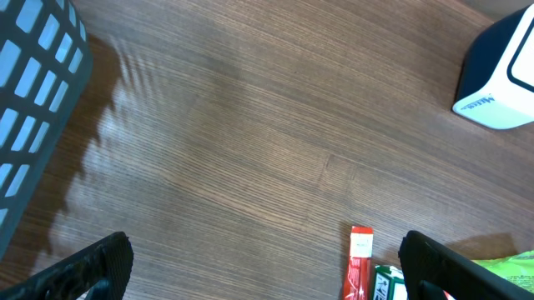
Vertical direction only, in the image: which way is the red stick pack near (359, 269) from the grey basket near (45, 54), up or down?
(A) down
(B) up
(A)
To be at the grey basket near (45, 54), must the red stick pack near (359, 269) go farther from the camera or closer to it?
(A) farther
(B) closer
(B)
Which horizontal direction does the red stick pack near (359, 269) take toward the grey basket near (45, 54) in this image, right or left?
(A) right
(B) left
(B)
